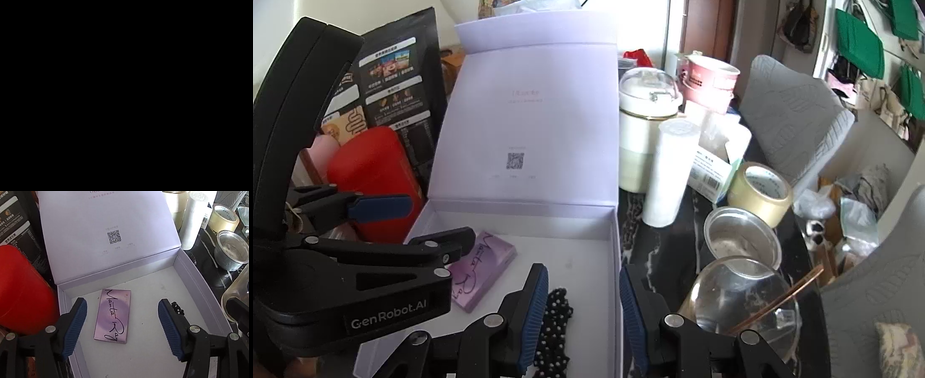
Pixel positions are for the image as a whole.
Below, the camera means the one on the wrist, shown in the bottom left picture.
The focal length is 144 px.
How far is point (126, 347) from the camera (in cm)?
19.9
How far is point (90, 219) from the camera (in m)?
0.219
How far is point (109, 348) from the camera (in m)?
0.199
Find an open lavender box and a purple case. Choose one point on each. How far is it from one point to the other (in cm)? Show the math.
Open lavender box: at (196, 273), depth ~ 21.2 cm
Purple case: at (113, 316), depth ~ 21.5 cm
Difference across the image ~ 15.1 cm
Depth difference = 21.5 - 21.2 = 0.3 cm
Straight-line distance = sqrt(difference across the image**2 + depth difference**2) = sqrt(15.1**2 + 0.3**2) = 15.1 cm
